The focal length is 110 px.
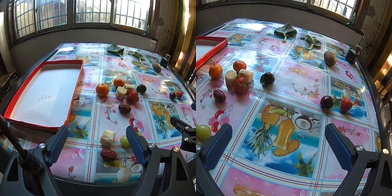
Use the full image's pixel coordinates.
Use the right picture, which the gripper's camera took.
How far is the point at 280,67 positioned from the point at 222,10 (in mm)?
1610

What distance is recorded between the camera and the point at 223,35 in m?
0.366

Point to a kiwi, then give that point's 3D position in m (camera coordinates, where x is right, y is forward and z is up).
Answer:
(329,58), at (0.125, 0.345, 0.132)

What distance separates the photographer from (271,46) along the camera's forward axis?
354 mm

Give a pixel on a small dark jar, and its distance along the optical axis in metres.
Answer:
(352, 56), 0.413 metres

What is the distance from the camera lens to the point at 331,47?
48.7 centimetres

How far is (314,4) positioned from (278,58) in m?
1.271

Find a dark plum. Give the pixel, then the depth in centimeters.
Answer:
[326, 101], 22.4 centimeters

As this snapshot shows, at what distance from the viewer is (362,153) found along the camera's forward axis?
2.45 inches

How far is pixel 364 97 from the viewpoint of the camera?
0.995 feet

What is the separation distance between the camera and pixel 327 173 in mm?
147

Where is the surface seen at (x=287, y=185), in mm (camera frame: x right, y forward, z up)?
(-4, 123, -128)

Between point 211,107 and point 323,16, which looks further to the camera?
point 323,16

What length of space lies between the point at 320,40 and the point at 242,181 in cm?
59.3

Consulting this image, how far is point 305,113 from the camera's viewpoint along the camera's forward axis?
215 millimetres

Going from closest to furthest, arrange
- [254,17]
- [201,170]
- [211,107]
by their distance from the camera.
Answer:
[201,170] < [211,107] < [254,17]

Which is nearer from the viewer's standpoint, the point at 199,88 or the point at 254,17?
the point at 199,88

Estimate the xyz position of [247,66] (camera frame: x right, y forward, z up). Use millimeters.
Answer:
(-121, 260, 81)

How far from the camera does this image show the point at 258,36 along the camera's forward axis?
1.298 ft

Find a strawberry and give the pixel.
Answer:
(346, 105)

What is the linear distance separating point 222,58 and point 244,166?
295mm
